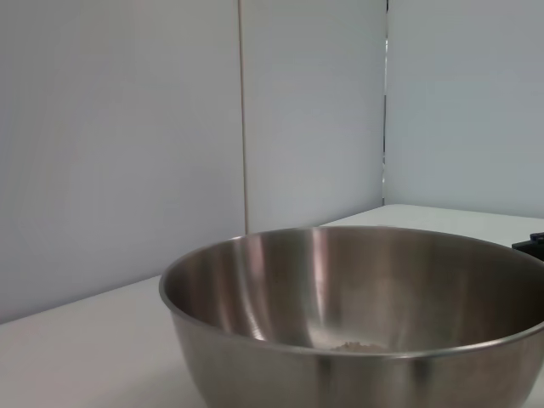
Query: The point at (179,47) is it farther from camera than the point at (340,142)?
Result: no
Query: Range to the point at (30,118)?
Result: approximately 18.5 inches
Query: How far away does the point at (507,30) sit from the point where this was shot?
Result: approximately 31.6 inches
Query: From the camera, how far is the point at (393,144)?
Result: approximately 38.2 inches
Query: Could you estimate how far the point at (36,248) is from the camera?
Result: approximately 19.3 inches
Query: What's the distance from my viewpoint to the point at (111,216)?
Result: approximately 21.4 inches
Query: Please determine how far apart the point at (111,216) and the point at (340,142) are.
Result: approximately 17.4 inches
